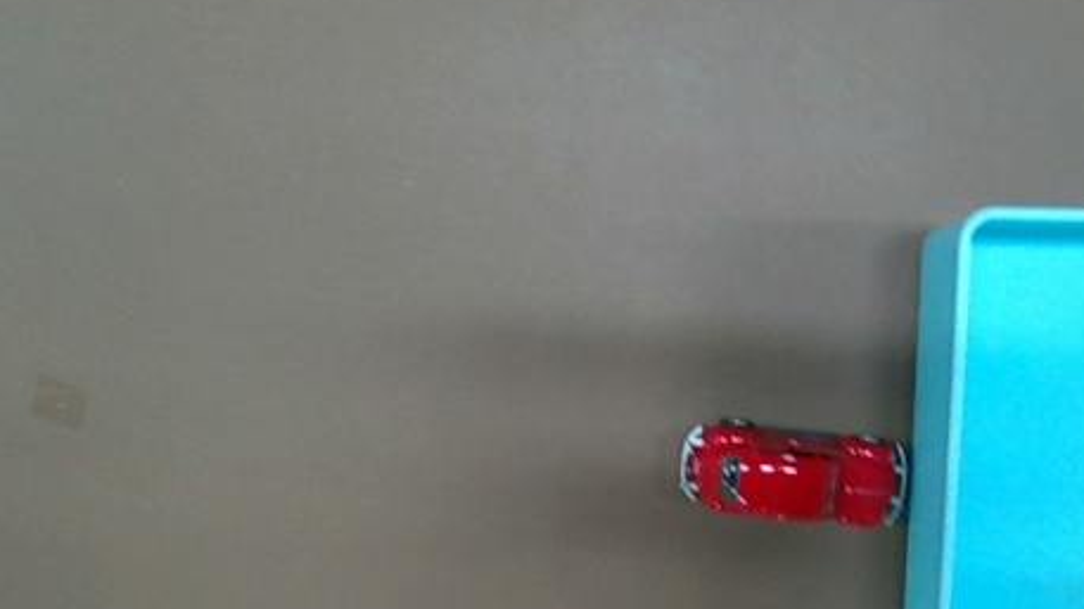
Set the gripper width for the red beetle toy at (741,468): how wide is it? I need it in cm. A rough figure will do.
~5 centimetres.
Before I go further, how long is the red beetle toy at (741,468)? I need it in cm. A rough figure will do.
~12 centimetres.
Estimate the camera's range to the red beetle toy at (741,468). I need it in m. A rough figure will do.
~0.46 metres.
